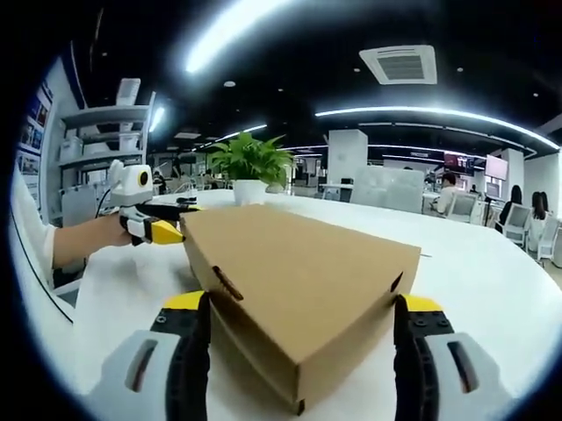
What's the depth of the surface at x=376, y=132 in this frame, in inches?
188.5 inches
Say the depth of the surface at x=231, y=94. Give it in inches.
115.1 inches
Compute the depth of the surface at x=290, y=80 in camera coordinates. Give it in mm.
2517 millimetres
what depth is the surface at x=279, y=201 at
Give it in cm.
100.9 centimetres
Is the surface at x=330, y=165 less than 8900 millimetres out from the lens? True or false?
true
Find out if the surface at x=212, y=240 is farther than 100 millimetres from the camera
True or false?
true
